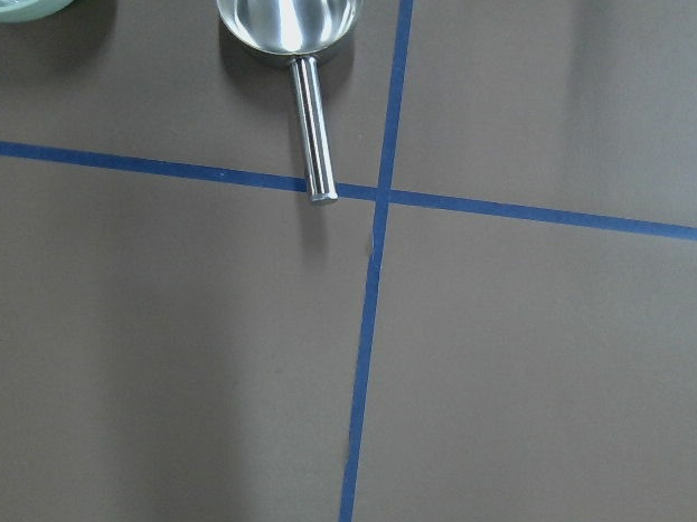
Prompt: Depth of the spot at pixel (422, 379) from the viewer in inches? Just the number.
Response: 15.4

Prompt: Estimate how far from the lens the spot at pixel (634, 325) is. I need it in inches. Just the number.
Response: 16.0

Prompt: What's the depth of the spot at pixel (387, 243) in this frame in inches? Just the number.
Response: 15.2

Prompt: Looking at this photo, what's the depth of the spot at pixel (559, 84) in inches? Just the number.
Response: 15.6

